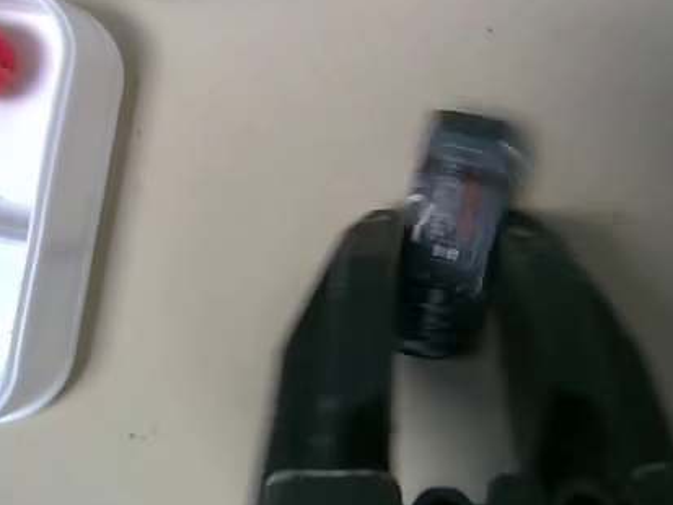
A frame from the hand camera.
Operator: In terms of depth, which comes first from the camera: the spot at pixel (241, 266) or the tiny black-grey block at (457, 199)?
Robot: The tiny black-grey block at (457, 199).
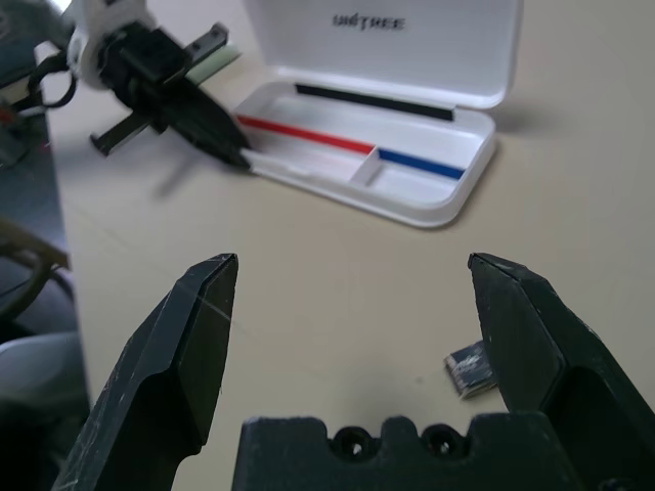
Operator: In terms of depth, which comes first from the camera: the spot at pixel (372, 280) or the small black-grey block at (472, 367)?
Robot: The small black-grey block at (472, 367).
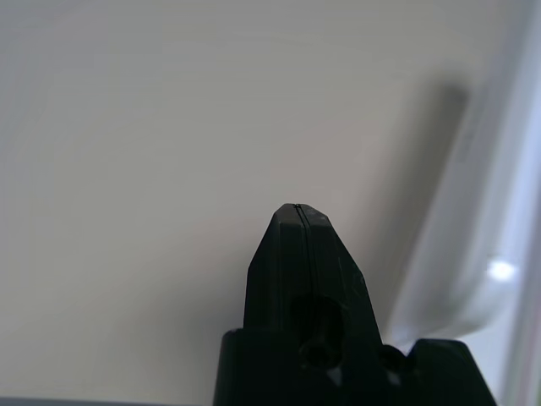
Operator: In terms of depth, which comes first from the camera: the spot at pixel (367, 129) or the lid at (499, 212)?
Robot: The lid at (499, 212).
